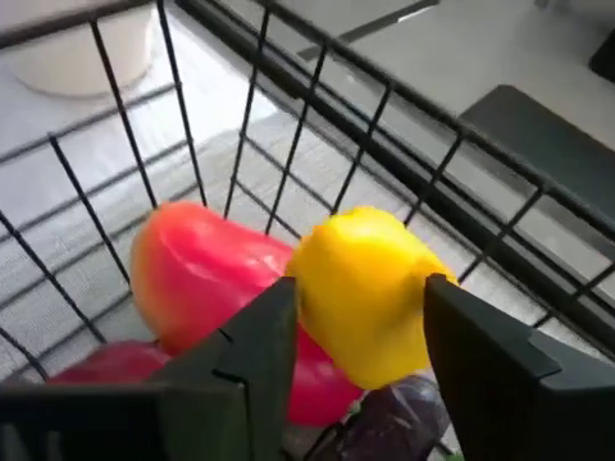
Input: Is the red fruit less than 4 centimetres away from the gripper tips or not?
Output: no
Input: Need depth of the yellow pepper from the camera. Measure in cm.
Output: The camera is separated from the yellow pepper by 10.7 centimetres.
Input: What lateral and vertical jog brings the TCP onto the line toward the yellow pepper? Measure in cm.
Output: The alignment correction needed for the yellow pepper in the gripper's own frame is 0.3 centimetres to the left and 0.1 centimetres down.
